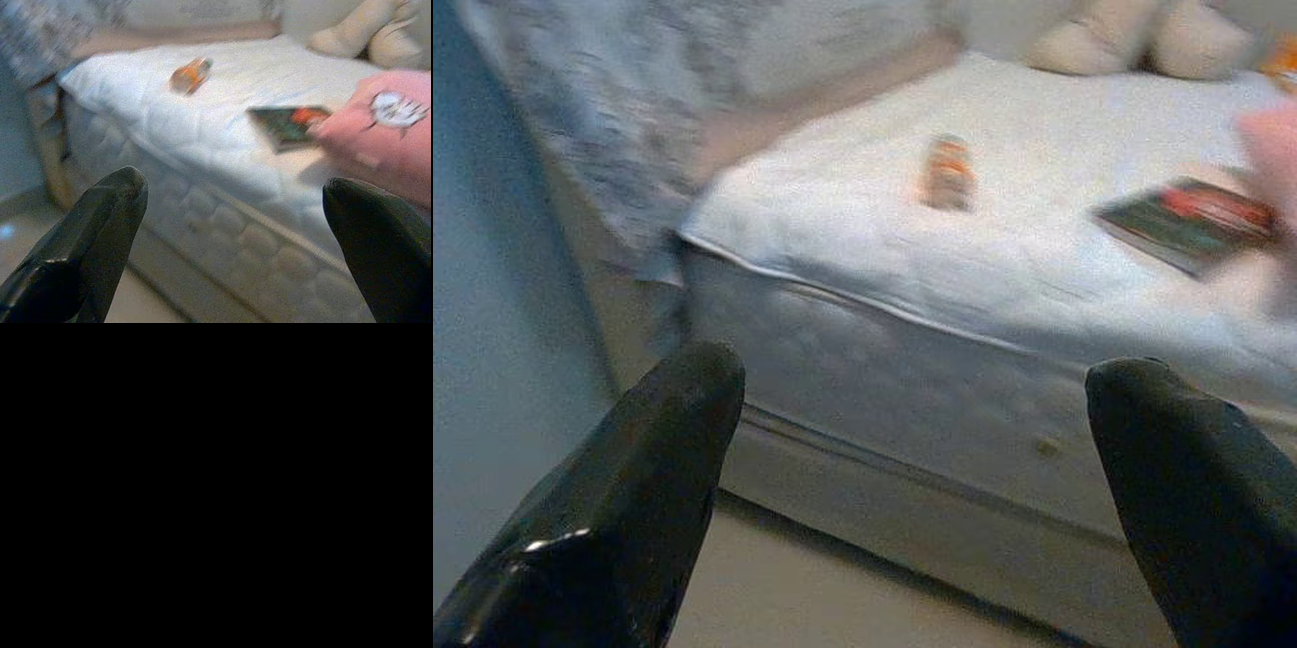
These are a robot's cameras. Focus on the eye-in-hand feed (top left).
Query: Is the bottle seen at (190, 74) at less than 30 cm from the camera? Yes or no?
Result: No.
Query: Is pixel (222, 167) at less than 30 cm from the camera? Yes or no?
Result: No.
Query: Is the book seen at (290, 124) at less than 80 cm from the camera? Yes or no?
Result: Yes.
